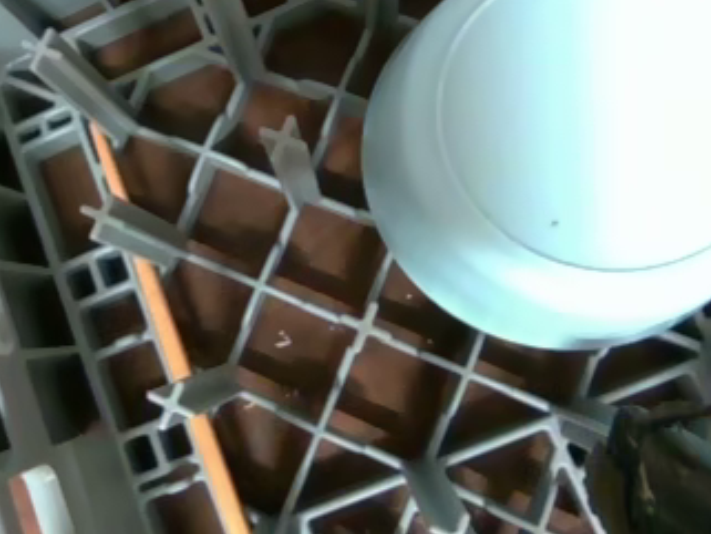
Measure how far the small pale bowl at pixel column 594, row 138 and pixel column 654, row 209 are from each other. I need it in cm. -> 2.2
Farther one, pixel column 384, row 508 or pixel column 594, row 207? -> pixel column 384, row 508
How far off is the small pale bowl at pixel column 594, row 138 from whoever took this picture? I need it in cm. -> 18.5
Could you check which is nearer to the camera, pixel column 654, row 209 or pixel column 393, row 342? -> pixel column 654, row 209
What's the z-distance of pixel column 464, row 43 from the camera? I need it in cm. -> 18.8
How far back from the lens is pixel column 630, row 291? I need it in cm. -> 18.5
